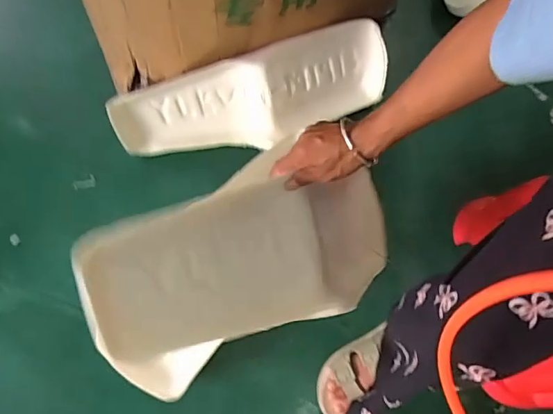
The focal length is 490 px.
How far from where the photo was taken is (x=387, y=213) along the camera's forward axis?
979 millimetres

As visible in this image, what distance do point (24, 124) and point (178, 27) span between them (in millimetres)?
399

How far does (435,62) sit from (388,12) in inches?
29.44

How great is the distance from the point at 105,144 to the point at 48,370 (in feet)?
1.431

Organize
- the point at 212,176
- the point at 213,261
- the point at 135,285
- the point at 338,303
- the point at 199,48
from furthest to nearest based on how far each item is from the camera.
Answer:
the point at 212,176, the point at 199,48, the point at 338,303, the point at 213,261, the point at 135,285

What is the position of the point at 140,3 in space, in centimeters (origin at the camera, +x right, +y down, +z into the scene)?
(-22.1, -33.0, 79.1)

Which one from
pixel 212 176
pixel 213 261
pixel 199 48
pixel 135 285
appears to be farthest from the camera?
pixel 212 176

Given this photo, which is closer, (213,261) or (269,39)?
(213,261)

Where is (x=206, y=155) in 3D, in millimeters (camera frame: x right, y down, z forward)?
(-140, -102, 975)

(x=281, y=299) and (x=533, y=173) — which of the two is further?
(x=533, y=173)

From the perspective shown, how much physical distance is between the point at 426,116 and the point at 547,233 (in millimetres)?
159

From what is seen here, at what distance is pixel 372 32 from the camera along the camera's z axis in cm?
95.1

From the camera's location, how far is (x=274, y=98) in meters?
0.947

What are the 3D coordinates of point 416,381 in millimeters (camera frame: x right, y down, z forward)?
(141, 176, 491)

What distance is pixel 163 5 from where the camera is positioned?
0.785 metres

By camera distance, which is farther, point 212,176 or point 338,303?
point 212,176

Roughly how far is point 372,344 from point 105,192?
22.81 inches

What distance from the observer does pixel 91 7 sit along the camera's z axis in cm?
83.2

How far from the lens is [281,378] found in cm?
86.1

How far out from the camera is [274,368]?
86.4 cm

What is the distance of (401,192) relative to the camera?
3.216 ft

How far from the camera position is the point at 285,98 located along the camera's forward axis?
96.0cm

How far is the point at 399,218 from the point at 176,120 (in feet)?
1.593
